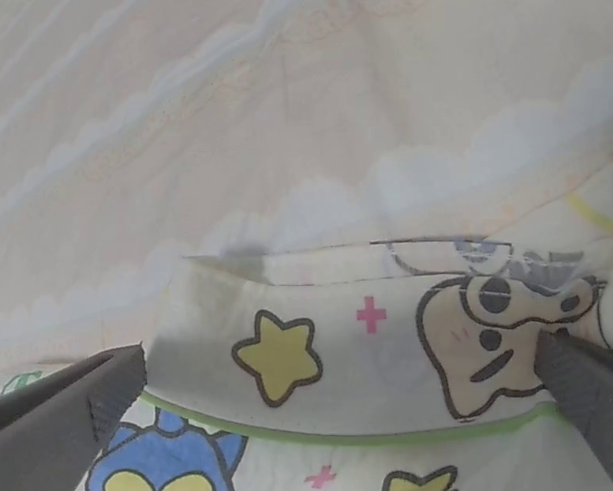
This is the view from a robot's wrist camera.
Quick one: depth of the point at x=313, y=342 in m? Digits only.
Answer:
0.095
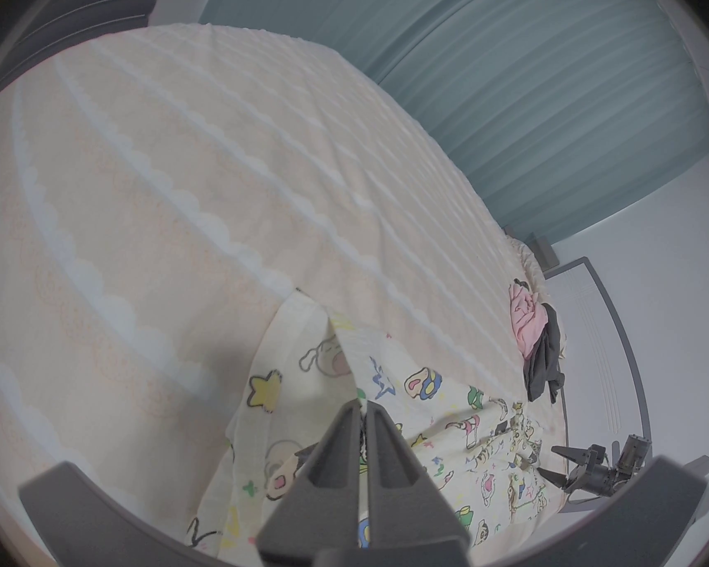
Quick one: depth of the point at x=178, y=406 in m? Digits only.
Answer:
0.078
